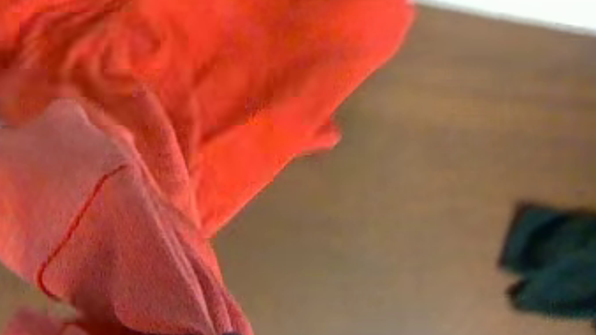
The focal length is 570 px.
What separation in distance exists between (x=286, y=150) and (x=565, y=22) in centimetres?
44.5

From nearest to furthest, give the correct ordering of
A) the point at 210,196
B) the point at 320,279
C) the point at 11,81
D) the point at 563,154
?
the point at 11,81 → the point at 210,196 → the point at 320,279 → the point at 563,154

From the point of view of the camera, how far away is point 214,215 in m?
0.494

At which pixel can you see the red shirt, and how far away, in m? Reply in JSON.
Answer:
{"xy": [129, 108], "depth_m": 0.460}

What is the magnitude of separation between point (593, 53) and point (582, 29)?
35 millimetres

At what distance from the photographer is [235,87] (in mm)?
530

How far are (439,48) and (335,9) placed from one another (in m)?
0.149

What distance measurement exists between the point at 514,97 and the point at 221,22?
1.199 feet

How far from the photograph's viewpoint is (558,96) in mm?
739

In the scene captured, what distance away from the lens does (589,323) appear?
679mm

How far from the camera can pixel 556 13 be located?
73.9 centimetres

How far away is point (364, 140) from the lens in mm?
593

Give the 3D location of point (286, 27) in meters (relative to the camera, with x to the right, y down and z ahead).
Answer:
(-0.013, -0.138, 0.565)

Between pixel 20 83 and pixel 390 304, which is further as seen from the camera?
pixel 390 304

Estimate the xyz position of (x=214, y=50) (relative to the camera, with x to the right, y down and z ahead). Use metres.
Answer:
(-0.079, -0.110, 0.530)

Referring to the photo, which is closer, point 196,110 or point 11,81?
point 11,81

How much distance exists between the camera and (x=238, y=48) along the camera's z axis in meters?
0.541

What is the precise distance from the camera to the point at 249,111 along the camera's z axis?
526mm
